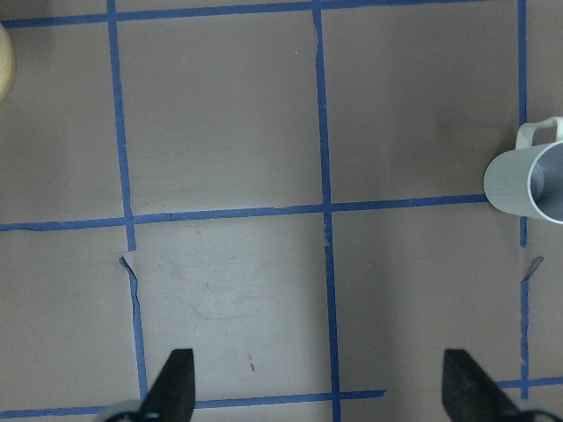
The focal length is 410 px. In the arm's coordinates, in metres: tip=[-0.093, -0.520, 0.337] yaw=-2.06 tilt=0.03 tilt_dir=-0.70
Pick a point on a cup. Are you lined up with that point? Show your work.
Cup: at (528, 181)
Where the gripper would land: (292, 239)
Offset right in the image: about 0.229 m
Offset up in the image: about 0.070 m
Image right, in the arm's axes = (cos(yaw), sin(yaw)) = (cos(-2.06), sin(-2.06)) = (-0.470, -0.883)
Image up, in the arm's axes = (-sin(yaw), cos(yaw)) = (0.883, -0.470)
Move = offset right * image right + offset up * image up = 0.229 * (-0.470, -0.883) + 0.070 * (0.883, -0.470) = (-0.046, -0.235) m
New position = tip + move = (-0.093, -0.520) + (-0.046, -0.235) = (-0.139, -0.755) m
Distance to move = sqrt((-0.046)^2 + (-0.235)^2) = 0.239 m
Lined up (within 0.02 m)? 0.239 >= 0.02, so no
